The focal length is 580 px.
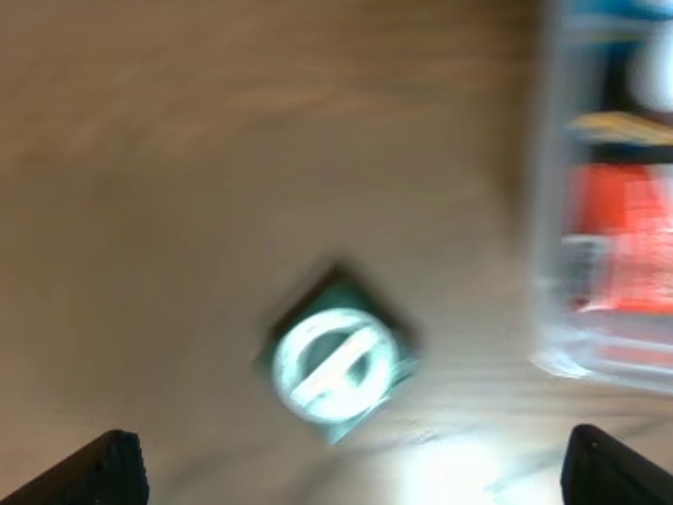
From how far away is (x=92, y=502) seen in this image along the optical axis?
77mm

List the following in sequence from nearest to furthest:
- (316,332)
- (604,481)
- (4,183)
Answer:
(604,481) < (316,332) < (4,183)

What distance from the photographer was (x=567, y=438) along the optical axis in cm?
30.6

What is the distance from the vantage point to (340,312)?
11.44 inches

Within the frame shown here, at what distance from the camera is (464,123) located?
0.976 ft

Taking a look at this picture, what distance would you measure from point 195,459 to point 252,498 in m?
0.041

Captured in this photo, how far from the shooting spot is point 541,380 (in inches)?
12.02

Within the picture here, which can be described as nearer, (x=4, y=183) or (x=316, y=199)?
(x=316, y=199)

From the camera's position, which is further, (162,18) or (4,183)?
(4,183)

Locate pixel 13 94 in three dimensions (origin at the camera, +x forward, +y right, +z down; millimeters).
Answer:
(333, -188, -92)

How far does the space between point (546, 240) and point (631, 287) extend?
0.050 metres

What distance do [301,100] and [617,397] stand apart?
0.230 meters

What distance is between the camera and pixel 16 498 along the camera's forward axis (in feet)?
0.222

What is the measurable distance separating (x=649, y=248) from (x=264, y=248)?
0.628ft

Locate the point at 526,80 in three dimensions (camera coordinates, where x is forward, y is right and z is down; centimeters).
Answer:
(29.1, 9.7, -8.7)

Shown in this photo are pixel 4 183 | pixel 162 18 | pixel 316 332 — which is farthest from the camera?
pixel 4 183

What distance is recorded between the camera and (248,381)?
0.329 m

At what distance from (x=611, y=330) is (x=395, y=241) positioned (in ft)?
0.398

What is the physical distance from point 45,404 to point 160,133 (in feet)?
0.592

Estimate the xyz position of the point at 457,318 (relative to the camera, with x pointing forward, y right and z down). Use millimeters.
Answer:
(308, 65, 35)

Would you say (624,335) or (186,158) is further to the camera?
(186,158)

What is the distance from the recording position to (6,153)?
1.106 ft

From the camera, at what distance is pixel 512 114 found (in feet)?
0.964
